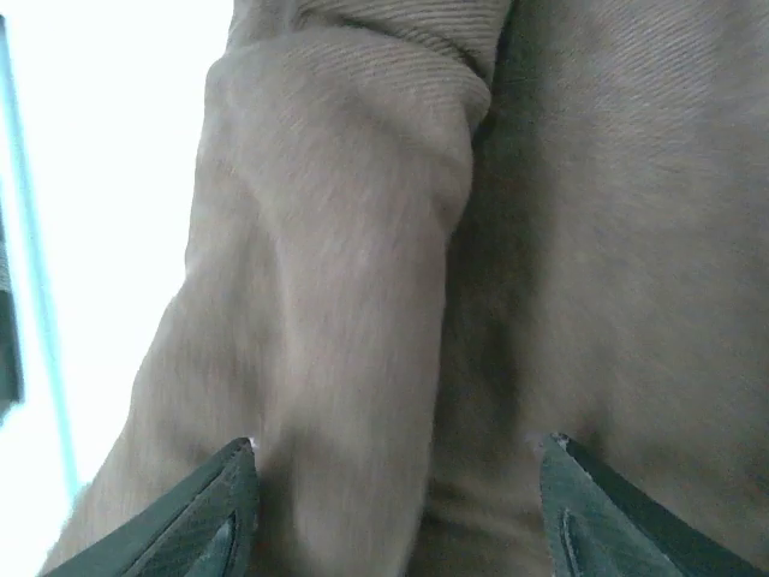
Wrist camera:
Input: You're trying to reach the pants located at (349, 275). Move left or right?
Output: left
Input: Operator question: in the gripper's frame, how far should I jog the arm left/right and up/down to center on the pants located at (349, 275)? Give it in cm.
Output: left 1.0 centimetres, up 3.2 centimetres
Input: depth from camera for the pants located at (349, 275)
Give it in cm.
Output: roughly 10.0 centimetres
